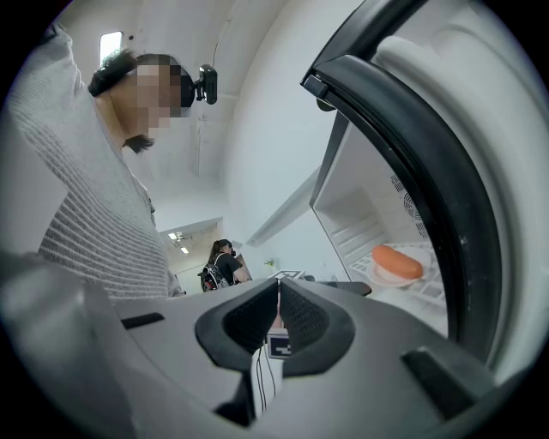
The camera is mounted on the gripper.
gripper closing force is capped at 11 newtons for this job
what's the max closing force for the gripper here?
it's capped at 11 newtons.

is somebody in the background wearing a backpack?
yep, looks like it

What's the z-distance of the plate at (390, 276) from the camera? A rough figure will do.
Close to 19 cm.

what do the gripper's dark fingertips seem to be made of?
they look like black rubber or soft plastic.

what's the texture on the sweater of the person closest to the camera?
it has a ribbed knit texture with raised lines.

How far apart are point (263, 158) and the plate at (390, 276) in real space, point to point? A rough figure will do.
roughly 131 cm

